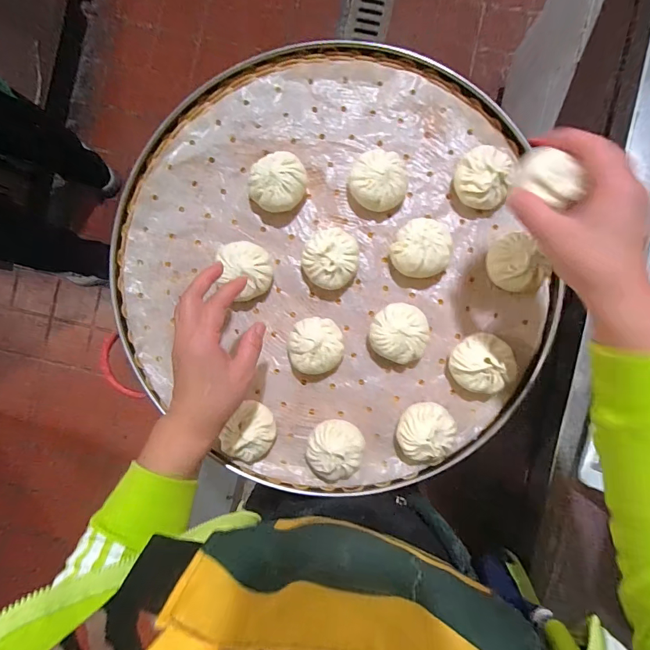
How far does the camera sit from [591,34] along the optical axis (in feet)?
2.171

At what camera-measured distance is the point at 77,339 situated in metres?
1.353

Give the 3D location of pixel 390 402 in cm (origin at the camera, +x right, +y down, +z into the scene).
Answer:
(8.0, 9.4, 47.2)

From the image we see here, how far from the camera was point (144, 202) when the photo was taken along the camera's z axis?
0.479m

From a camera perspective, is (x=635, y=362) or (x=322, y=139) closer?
(x=635, y=362)

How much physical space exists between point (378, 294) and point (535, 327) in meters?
0.189

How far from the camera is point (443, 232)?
1.440 ft

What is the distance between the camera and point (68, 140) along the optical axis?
1.227 meters

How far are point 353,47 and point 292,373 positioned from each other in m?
0.396

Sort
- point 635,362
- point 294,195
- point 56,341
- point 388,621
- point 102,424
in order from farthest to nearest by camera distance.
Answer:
1. point 102,424
2. point 56,341
3. point 294,195
4. point 635,362
5. point 388,621

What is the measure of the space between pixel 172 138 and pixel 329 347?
0.320m

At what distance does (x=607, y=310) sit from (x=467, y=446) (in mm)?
238

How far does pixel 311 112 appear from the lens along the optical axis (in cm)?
47.0

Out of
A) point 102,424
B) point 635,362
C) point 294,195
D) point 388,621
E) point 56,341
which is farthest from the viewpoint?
point 102,424

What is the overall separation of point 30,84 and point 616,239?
144.1 cm

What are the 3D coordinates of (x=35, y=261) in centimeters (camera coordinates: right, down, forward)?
(-90.5, -19.9, 121.3)

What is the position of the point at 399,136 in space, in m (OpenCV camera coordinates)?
(0.089, -0.228, 0.468)

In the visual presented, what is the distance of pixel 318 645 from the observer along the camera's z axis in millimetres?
205

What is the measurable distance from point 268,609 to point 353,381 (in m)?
0.272

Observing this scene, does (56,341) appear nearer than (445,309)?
No

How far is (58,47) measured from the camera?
44.16 inches

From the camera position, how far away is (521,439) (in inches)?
22.97
